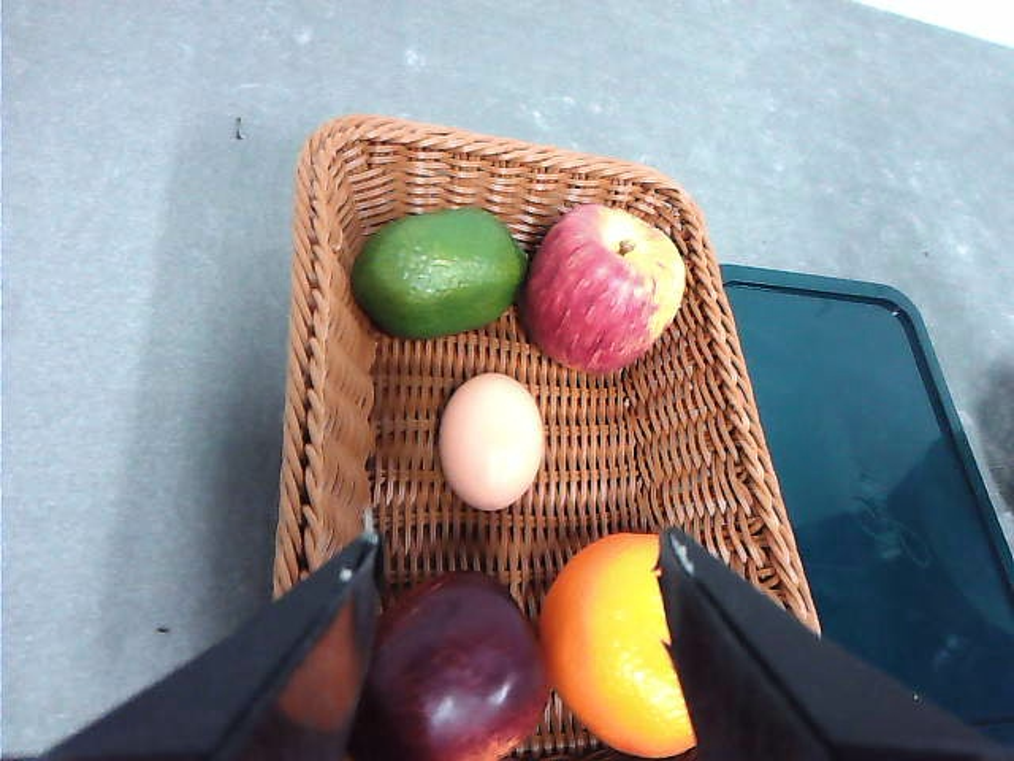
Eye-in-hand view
How long is the green fruit at (438, 273)?
3.1 inches
Measure the width of the red-yellow apple at (607, 278) from the image.
2.7 inches
How wide should I open the fingers to get around the egg at (491, 424)?
1.7 inches
Would you say the green fruit at (438, 273) is wider than 5 inches?
No
